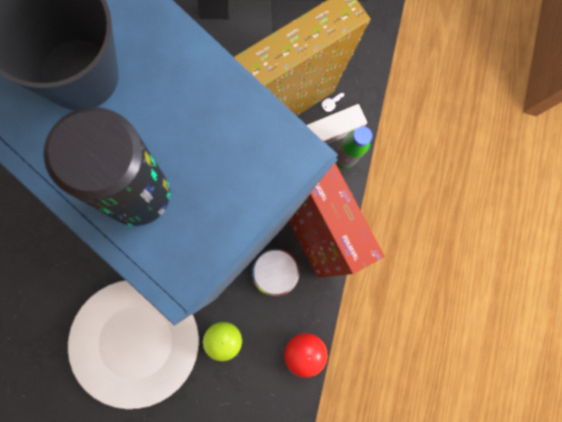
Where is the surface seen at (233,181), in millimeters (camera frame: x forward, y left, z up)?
(424, 39, 24)

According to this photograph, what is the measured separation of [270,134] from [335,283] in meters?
0.56

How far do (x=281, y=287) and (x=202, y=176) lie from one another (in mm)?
511

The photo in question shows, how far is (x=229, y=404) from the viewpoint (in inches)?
35.33

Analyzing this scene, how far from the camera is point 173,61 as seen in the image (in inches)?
17.11

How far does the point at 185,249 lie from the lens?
412mm

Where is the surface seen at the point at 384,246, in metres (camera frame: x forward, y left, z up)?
(1.783, -0.365, -0.126)

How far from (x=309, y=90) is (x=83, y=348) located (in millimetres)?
591

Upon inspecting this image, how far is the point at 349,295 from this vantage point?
1.75m

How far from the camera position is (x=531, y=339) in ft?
5.84

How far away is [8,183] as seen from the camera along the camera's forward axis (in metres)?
0.92

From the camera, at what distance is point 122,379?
0.88 m

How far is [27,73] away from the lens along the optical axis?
392mm

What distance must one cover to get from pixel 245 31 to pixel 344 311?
105.6 centimetres
